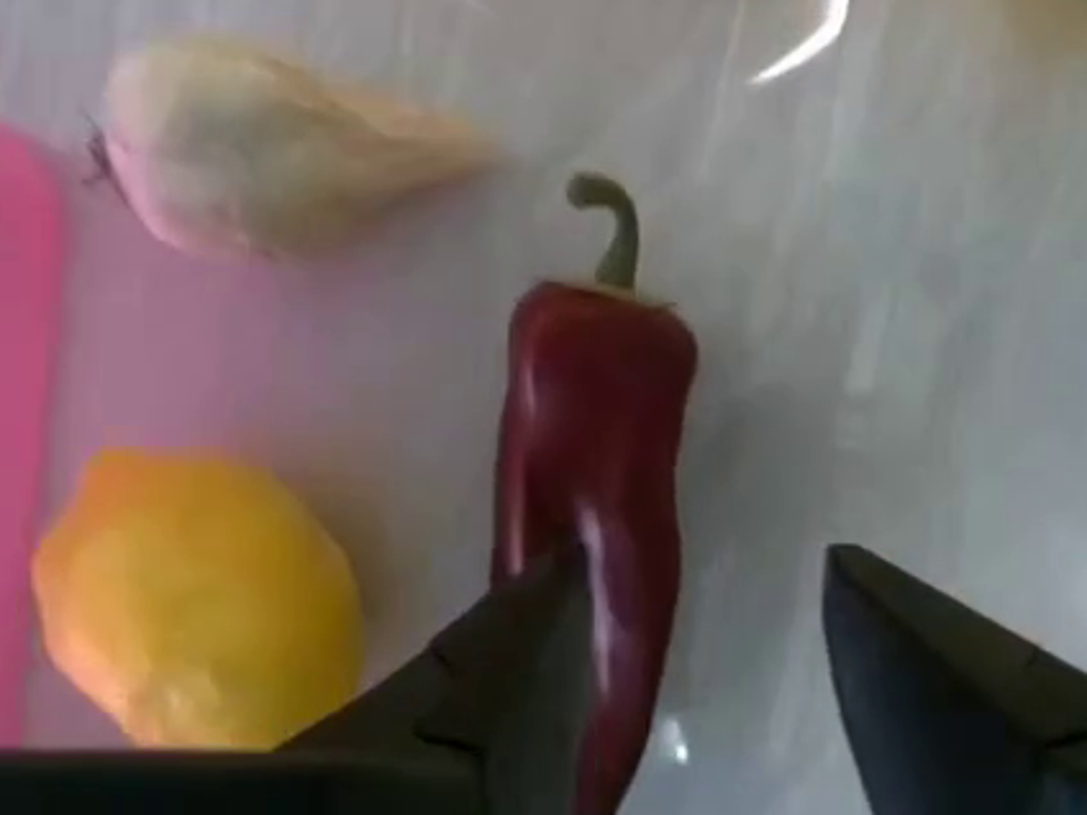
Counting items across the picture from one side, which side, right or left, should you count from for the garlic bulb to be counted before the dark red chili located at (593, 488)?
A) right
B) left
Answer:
B
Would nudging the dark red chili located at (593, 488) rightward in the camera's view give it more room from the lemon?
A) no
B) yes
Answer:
B
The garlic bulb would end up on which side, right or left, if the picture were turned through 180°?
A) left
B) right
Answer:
B
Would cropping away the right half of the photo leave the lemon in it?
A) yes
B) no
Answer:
A
